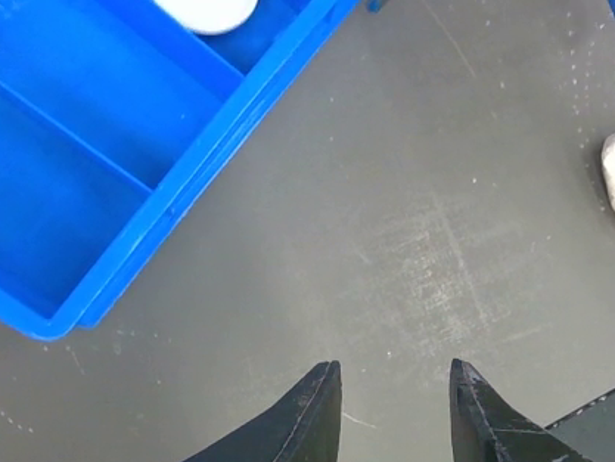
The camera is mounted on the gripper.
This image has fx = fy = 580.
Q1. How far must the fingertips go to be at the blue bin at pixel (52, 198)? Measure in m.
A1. roughly 0.294 m

